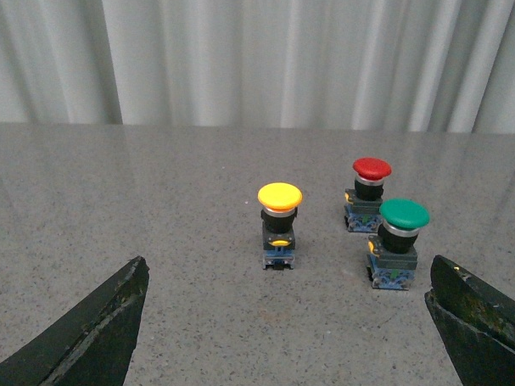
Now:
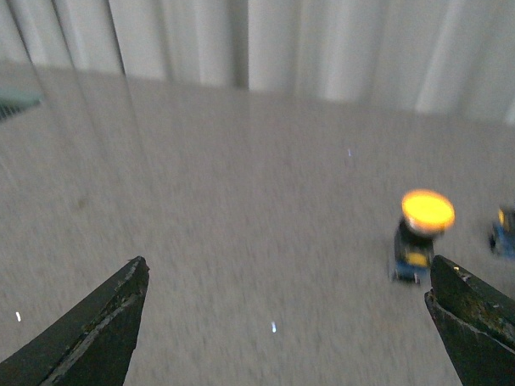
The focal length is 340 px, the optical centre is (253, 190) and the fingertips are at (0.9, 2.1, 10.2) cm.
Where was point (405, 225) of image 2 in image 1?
[265, 214]
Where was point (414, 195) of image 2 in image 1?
[268, 185]
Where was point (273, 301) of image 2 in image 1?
[151, 312]
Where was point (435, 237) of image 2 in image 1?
[292, 220]
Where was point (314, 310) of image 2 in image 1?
[194, 312]
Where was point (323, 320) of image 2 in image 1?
[203, 320]
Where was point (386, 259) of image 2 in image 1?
[259, 252]
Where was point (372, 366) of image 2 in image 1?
[253, 352]
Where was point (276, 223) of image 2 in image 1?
[152, 241]
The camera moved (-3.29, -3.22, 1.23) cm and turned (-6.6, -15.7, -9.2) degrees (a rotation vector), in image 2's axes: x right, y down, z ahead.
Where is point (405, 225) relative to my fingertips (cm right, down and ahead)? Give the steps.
Match in image 1: (265, 214)
Lens distortion: small
Corrected for the turn = (265, 214) rotated by (6.6, 15.7, 9.2) degrees = (360, 184)
Parallax in x = 360 - 405 = -45 px
Pixels from centre = 360 - 253 = 107 px
Depth = (focal length * move right - pixels from centre * move ahead) / parallax = (340 * (-3.29) - 107 * 1.23) / (-45) = (-1118.6 - 131.61) / (-45) = -1250.21 / (-45) = 27.8 cm
Right of the camera: about 12.6 cm
Down from the camera: about 2.8 cm
Offset = (right, down, depth) - fingertips = (12.6, 2.8, 27.8) - (0.9, 2.1, 10.2) = (11.7, 0.7, 17.6) cm
Between the fingers? no
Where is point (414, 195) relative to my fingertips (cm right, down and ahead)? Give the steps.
Match in image 1: (268, 185)
Lens distortion: small
Corrected for the turn = (268, 185) rotated by (6.6, 15.7, 9.2) degrees = (369, 155)
Parallax in x = 369 - 414 = -45 px
Pixels from centre = 369 - 253 = 116 px
Depth = (focal length * move right - pixels from centre * move ahead) / parallax = (340 * (-3.29) - 116 * 1.23) / (-45) = (-1118.6 - 142.68) / (-45) = -1261.28 / (-45) = 28.0 cm
Right of the camera = (x - centre x) * depth / focal length = (414 - 253) * 28.0 / 340 = 13.3 cm
Down from the camera = (y - centre y) * depth / focal length = (195 - 190) * 28.0 / 340 = 0.4 cm
Offset = (right, down, depth) - fingertips = (13.3, 0.4, 28.0) - (0.9, 2.1, 10.2) = (12.4, -1.7, 17.8) cm
Between the fingers? no
